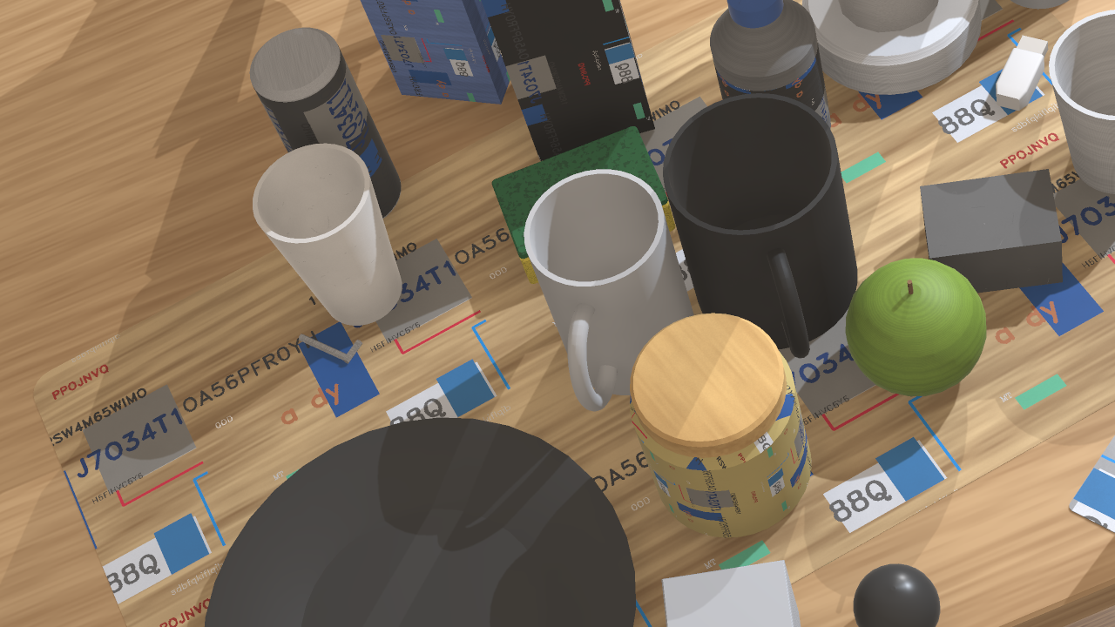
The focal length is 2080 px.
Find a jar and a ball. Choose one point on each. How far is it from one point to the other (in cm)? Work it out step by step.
Jar: at (720, 425), depth ~ 101.6 cm
Ball: at (896, 598), depth ~ 101.1 cm
Offset in the image plane ~ 12.0 cm
Depth offset = 101.6 - 101.1 = 0.5 cm
Straight-line distance = sqrt(offset in the image plane**2 + depth offset**2) = sqrt(12.0**2 + 0.5**2) = 12.0 cm
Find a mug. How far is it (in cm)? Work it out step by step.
Pixel: (599, 246)
Edge pixels: (548, 305), (678, 261)
Span in pixels = sqrt((678 - 548)**2 + (305 - 261)**2) = 137 px
Physical span ~ 7.2 cm
Depth = focal length * physical span / span in pixels = 2080 * 7.2 / 137 = 109.3 cm
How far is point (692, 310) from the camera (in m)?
1.177
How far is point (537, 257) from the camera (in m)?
1.106
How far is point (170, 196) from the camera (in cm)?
130.8
